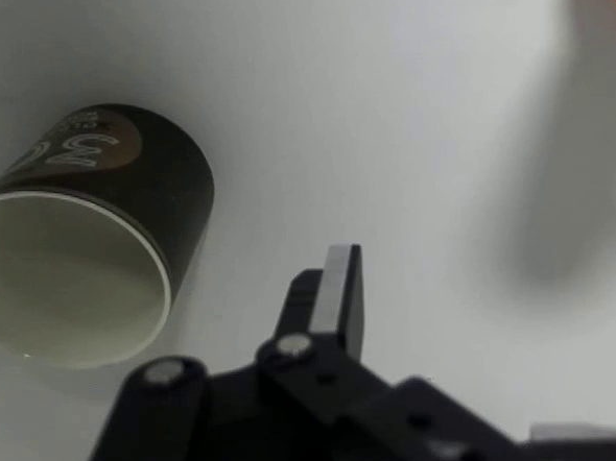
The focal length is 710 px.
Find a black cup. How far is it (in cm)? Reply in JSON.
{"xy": [58, 271], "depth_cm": 34.5}
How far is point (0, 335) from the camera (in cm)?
30.5
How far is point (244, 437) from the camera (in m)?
0.108
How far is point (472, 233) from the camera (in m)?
0.388
